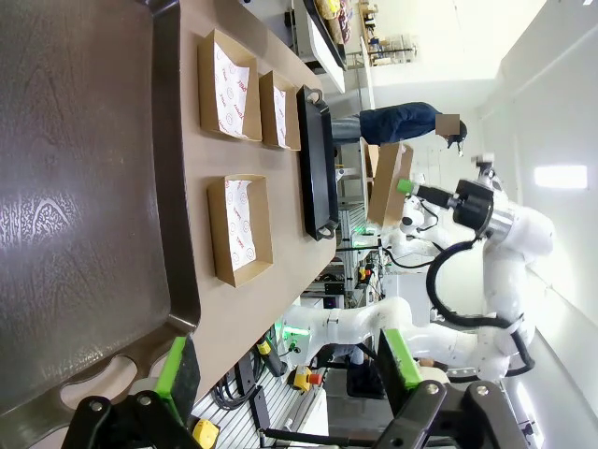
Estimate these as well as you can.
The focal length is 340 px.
Which sits in front relative to the camera, point (369, 166) or point (298, 276)?
point (298, 276)

what's the gap in depth from point (563, 200) to point (476, 21)
2.5 ft

Which is farther away in this picture, point (98, 422) or the large brown tray at (84, 187)?
the large brown tray at (84, 187)

the depth at point (571, 78)?
6.6 ft

Is point (64, 301) less than 2 ft away from where the picture was taken?
yep

how far is point (298, 276) from point (98, 422) in real life
2.3 ft

Distance, the large brown tray at (84, 187) to point (563, 200)?
11.2 ft

